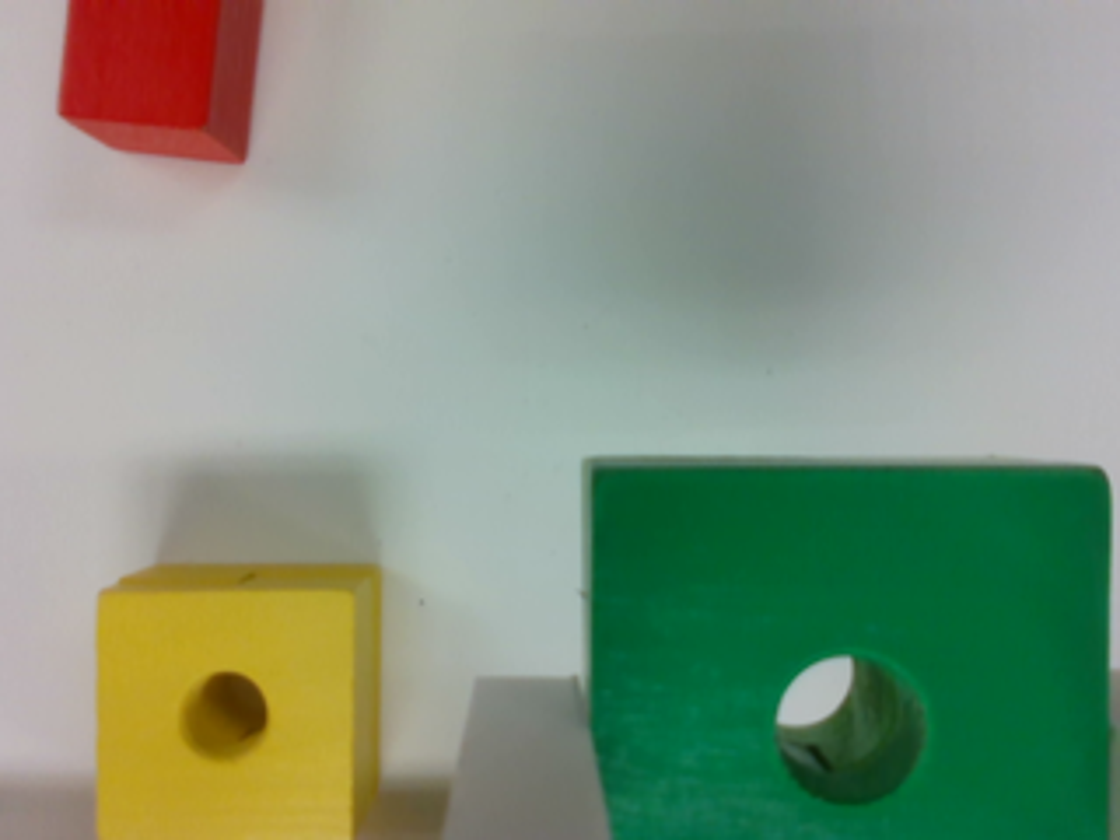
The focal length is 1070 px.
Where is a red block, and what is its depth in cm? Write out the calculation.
Pixel: (162, 71)
Edge pixels: (65, 65), (253, 83)
Size in the image = √((253 - 65)² + (83 - 65)²) = 189 px
Actual size ≈ 3.6 cm
Distance from the camera = focal length · actual size / size in the image = 1070 · 3.6 / 189 = 20.4 cm
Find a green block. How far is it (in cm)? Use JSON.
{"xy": [841, 614], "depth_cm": 10.9}
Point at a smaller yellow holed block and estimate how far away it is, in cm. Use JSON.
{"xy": [236, 698], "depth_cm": 21.4}
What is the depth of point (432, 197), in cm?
22.6
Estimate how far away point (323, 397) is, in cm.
22.7
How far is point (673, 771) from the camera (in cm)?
10.9
